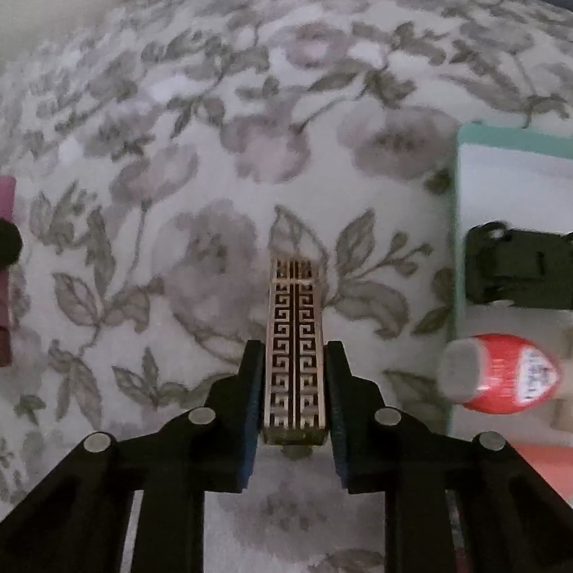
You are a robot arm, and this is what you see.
- Work out how far the tray is from the camera's viewpoint. [cm]
- ~15.8 cm
- Work out how far the patterned lighter is from the camera's viewpoint. [cm]
- ~10.9 cm
- Can I get the width of the patterned lighter in cm?
- ~1.8 cm
- dist the patterned lighter near column 295, row 347 to the tray near column 498, row 178 in cm?
- ~14.0 cm
